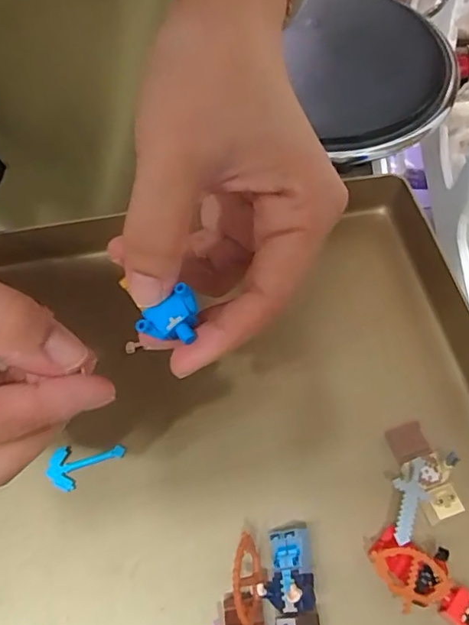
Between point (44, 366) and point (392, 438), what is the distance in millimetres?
159

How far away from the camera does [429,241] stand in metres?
0.260

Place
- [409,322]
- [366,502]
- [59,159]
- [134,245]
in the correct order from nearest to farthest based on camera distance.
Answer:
[134,245] → [366,502] → [409,322] → [59,159]

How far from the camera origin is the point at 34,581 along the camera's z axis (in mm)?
206

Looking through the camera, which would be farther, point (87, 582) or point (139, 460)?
point (139, 460)

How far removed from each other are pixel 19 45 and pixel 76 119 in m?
0.060

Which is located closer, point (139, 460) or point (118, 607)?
point (118, 607)

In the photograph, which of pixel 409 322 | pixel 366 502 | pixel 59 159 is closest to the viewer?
pixel 366 502

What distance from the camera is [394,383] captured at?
9.78 inches

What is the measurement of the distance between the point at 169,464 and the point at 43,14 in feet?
0.880

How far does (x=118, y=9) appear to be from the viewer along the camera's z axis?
31.6 cm

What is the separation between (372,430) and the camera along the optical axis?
0.237 metres

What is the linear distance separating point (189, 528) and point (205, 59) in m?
0.180

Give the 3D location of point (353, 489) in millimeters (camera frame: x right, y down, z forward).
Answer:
(52, 78, 223)

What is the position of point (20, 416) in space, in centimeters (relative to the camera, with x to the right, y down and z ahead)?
(-5.9, 2.9, 14.0)

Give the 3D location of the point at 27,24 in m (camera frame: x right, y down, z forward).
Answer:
(-0.122, -0.169, 0.304)

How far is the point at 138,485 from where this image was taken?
223 millimetres

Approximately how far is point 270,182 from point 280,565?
0.483 feet

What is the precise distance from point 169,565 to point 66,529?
0.046 m

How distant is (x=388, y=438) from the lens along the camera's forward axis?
23.4cm

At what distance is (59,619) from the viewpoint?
198mm

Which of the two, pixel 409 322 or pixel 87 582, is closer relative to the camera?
pixel 87 582

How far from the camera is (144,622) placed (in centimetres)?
19.7
